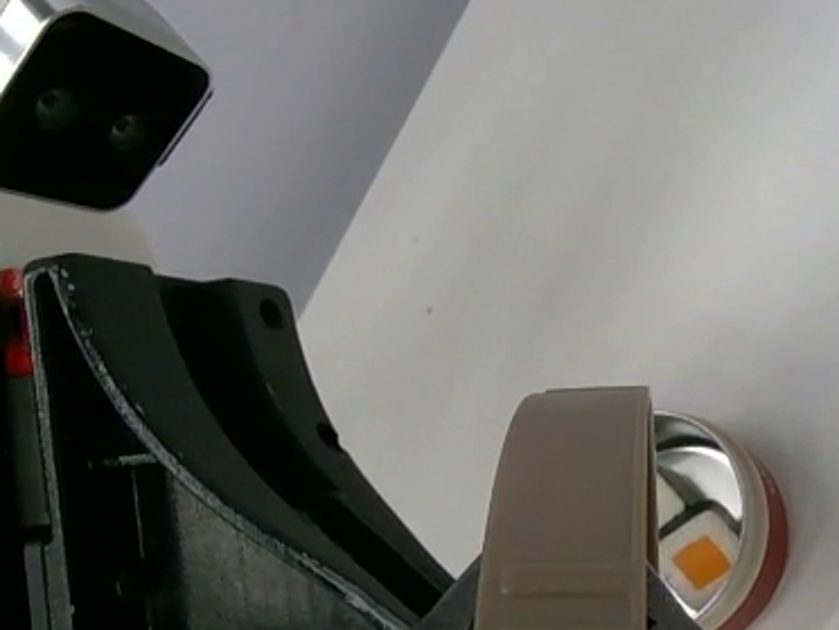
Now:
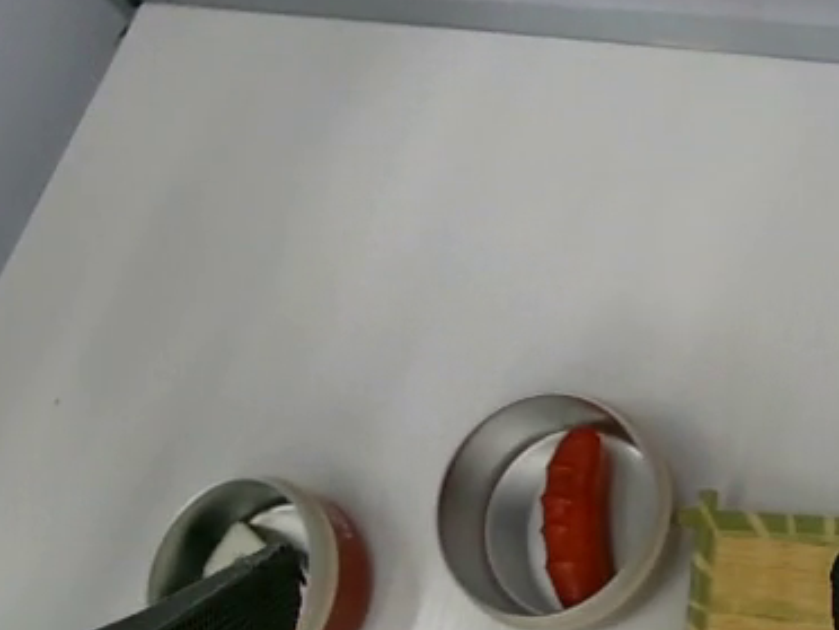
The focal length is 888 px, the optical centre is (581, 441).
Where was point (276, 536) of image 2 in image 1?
[675, 477]
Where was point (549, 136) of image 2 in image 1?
out of view
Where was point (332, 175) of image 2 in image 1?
[752, 74]
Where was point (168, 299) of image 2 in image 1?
[554, 207]
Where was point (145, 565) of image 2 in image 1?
hidden
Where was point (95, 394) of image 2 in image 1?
[474, 303]
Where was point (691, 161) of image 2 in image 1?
out of view
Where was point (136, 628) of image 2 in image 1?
on the gripper
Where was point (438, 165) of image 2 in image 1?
out of view
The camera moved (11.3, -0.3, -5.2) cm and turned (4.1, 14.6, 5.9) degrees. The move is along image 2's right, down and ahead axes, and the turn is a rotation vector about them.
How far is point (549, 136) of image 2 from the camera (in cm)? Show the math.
Match in image 1: out of view, so can't triangulate
Depth ≈ 54.4 cm
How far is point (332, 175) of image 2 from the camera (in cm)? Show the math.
Match in image 1: (752, 74)
Lens distortion: small
Without the rotation = (752, 74) rotated by (-4.1, -14.6, -5.9) degrees = (489, 147)
Shift in x = 489 − 332 = 157 px
Pixels from centre = 489 − 581 = -92 px
Depth = (focal length × move right − pixels from centre × move ahead) ÷ shift = (888 × 11.3 − (-92) × (-5.2)) ÷ 157 = (10034.4 − 478.4) ÷ 157 = 9556 ÷ 157 = 60.9 cm
